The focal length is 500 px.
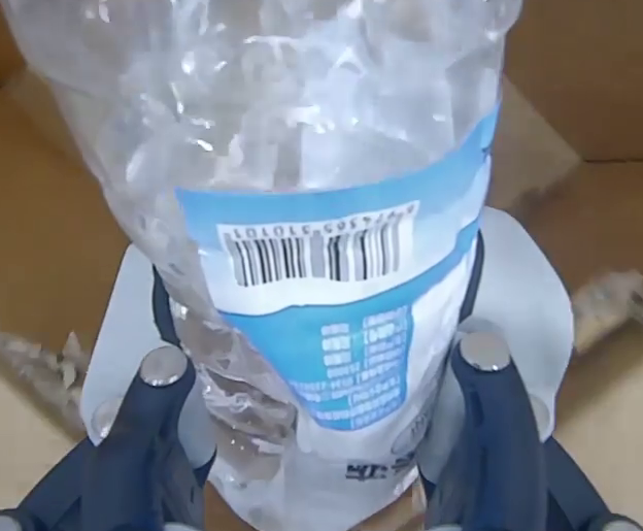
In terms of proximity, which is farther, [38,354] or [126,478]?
[38,354]

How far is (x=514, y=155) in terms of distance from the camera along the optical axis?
0.952ft

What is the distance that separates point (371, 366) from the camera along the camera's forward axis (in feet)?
0.281

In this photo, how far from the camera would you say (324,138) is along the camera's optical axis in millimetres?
69

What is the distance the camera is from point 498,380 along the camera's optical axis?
83 mm

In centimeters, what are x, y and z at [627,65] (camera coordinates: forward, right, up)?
(17.9, 11.6, 7.4)

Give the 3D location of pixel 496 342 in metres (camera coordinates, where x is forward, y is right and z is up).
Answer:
(0.087, 0.030, -0.014)

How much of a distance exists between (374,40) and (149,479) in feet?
0.224

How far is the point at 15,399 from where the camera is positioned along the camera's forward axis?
17.4 cm

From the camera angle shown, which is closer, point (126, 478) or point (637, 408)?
point (126, 478)

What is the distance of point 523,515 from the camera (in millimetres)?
67

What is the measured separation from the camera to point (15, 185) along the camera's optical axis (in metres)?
0.251

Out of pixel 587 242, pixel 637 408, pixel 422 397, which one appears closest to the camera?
pixel 422 397

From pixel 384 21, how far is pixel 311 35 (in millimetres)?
10

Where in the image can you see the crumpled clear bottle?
[263, 65]

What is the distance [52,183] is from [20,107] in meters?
0.071

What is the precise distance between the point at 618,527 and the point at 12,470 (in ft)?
0.596

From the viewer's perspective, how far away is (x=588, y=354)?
16.6 cm
